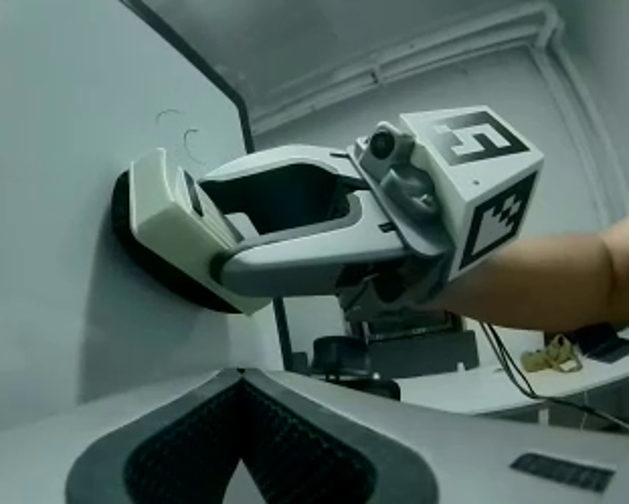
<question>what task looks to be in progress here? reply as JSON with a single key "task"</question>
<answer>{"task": "wiping a whiteboard with an eraser"}</answer>
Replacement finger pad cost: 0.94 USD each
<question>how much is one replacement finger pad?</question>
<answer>One replacement finger pad costs 0.94 USD.</answer>
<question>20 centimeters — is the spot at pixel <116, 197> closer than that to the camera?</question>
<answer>Yes</answer>
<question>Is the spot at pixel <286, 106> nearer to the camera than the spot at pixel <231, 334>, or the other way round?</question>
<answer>The spot at pixel <231, 334></answer>
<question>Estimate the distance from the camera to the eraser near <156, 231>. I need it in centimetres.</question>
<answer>About 11.3 centimeters</answer>
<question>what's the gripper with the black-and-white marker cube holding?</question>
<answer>an off-white eraser with a dark pad</answer>
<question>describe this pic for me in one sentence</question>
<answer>A hand-held gripper with a marker cube presses an off-white eraser against a whiteboard, with another gripper's jaws at the bottom edge and a desk in the background.</answer>
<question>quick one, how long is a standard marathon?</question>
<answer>about 42.2 km</answer>
